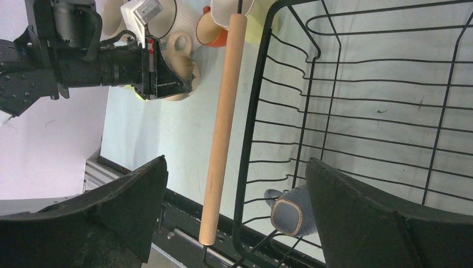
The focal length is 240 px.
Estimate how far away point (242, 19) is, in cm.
24.8
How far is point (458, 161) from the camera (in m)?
0.296
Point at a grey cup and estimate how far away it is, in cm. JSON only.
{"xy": [290, 215], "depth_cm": 29.4}
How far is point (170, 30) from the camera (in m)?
0.454
